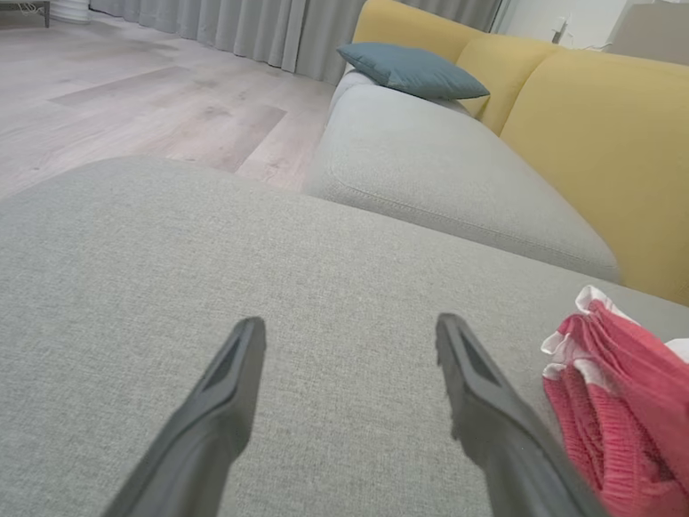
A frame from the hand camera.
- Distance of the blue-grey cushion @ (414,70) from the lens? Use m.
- Somewhere near 1.69 m.
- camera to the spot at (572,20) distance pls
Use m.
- The camera is 2.06 m from the spot at (572,20).
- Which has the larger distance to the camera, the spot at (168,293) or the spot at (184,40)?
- Looks like the spot at (184,40).
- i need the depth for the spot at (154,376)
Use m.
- 0.22 m from the camera.
